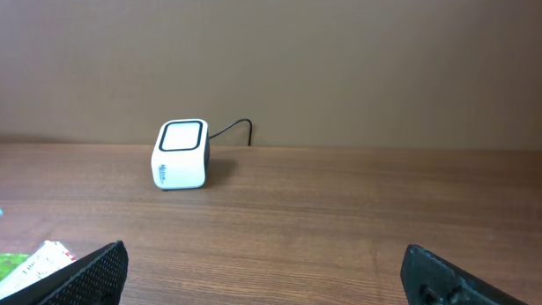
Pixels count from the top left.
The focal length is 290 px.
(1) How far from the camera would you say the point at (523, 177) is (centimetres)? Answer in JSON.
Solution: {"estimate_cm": 49.2}
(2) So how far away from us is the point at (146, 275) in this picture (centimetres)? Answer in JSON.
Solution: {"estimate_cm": 32.2}
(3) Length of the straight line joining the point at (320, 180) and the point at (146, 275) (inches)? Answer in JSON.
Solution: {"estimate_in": 12.0}
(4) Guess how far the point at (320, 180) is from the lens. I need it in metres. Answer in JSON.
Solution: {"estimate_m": 0.502}
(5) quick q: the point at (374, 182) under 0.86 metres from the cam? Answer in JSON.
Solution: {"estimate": true}
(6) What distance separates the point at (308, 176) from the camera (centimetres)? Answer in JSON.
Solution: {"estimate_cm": 51.6}
